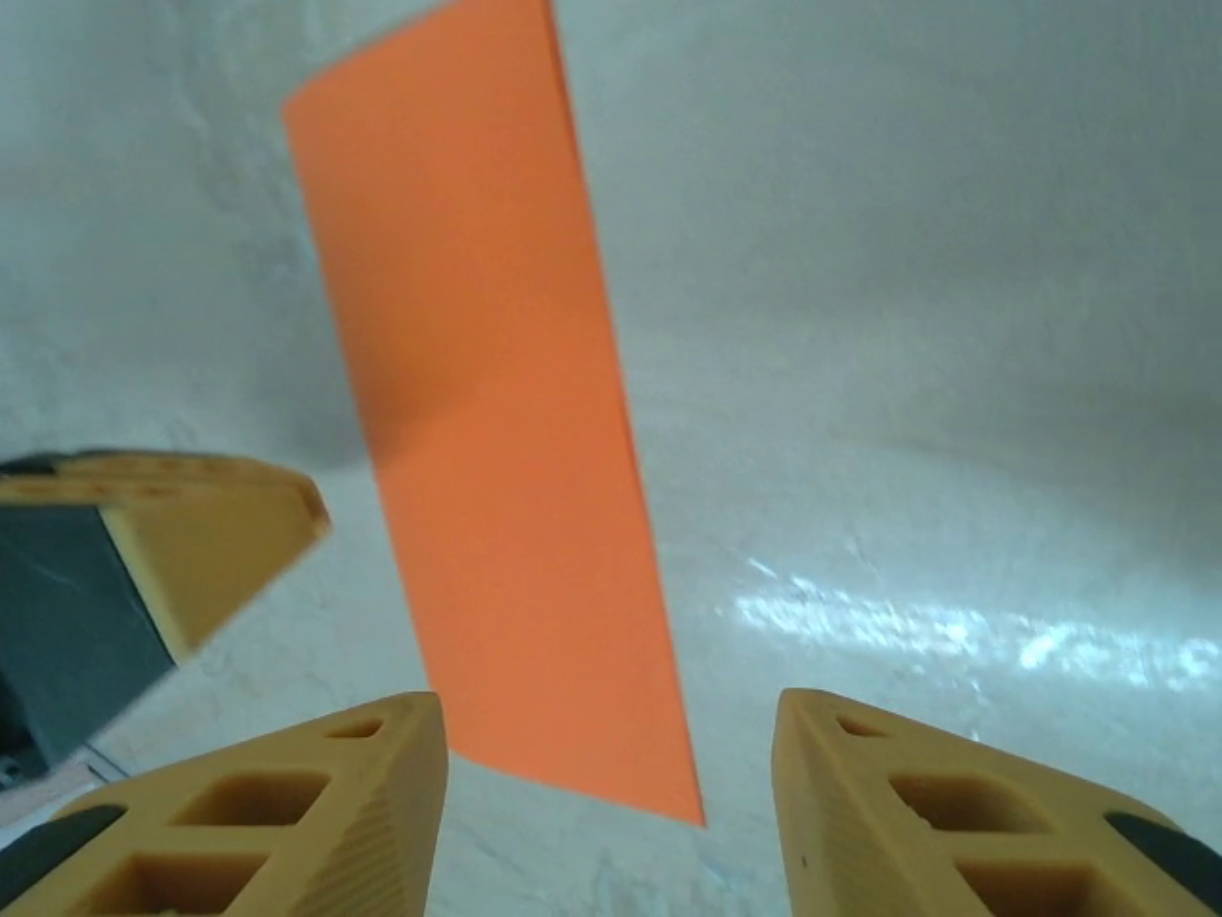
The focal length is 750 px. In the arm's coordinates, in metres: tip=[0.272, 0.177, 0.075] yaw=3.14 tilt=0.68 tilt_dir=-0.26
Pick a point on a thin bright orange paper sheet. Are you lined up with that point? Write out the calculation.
Thin bright orange paper sheet: at (434, 144)
Spot straight below the gripper: (826, 552)
Gap right in the picture ≈ -0.103 m
Gap up in the picture ≈ 0.077 m
Picture right, in the arm's axes = (cos(yaw), sin(yaw)) = (cos(3.14), sin(3.14)) = (-1.000, 0.002)
Picture up, in the arm's axes = (-sin(yaw), cos(yaw)) = (-0.002, -1.000)
Move = gap right × picture right + gap up × picture up = -0.103 × (-1.000, 0.002) + 0.077 × (-0.002, -1.000) = (0.103, -0.077) m
New position = tip + move = (0.272, 0.177) + (0.103, -0.077) = (0.375, 0.100) m
Distance to move = √(0.103² + (-0.077)²) = 0.129 m
Lined up (within 0.02 m)? 0.129 ≥ 0.02, so no
